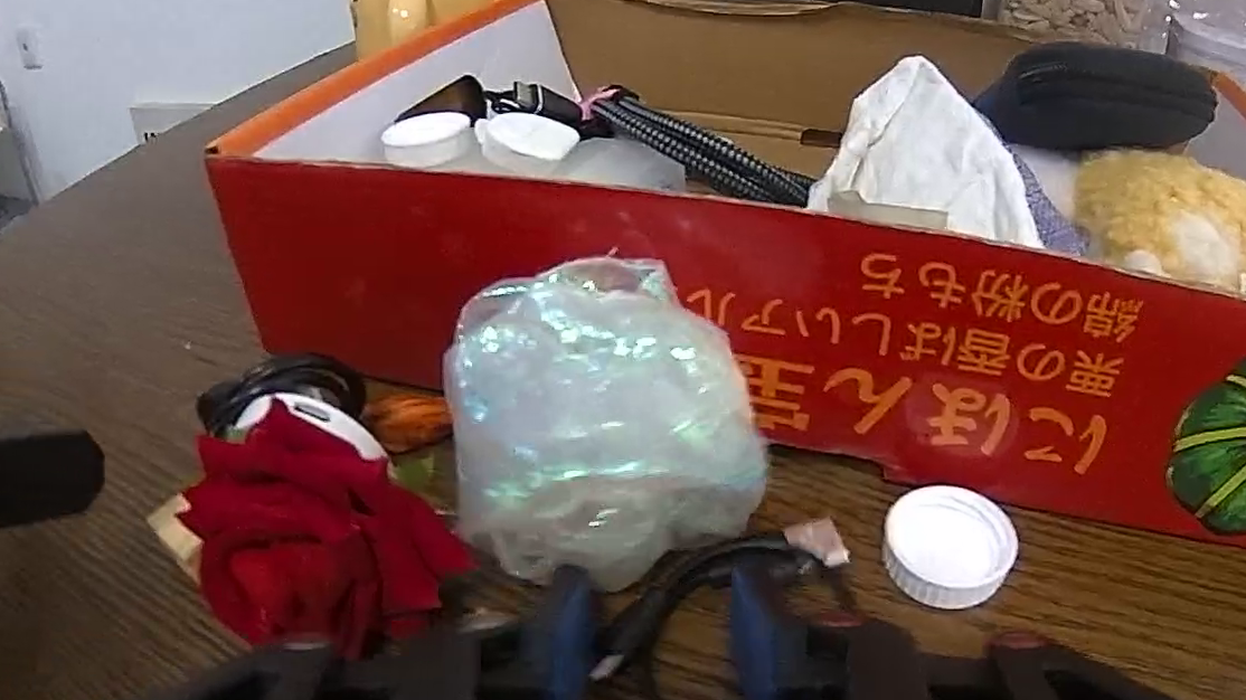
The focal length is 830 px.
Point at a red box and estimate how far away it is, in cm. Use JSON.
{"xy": [1029, 377], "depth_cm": 16.4}
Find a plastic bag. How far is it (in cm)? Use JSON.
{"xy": [606, 443], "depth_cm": 14.6}
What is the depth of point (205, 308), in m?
0.278
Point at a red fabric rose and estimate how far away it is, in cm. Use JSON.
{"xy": [309, 533], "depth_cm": 14.1}
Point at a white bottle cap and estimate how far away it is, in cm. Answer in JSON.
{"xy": [949, 539], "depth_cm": 17.1}
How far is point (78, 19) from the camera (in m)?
1.048
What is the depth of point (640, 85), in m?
0.386
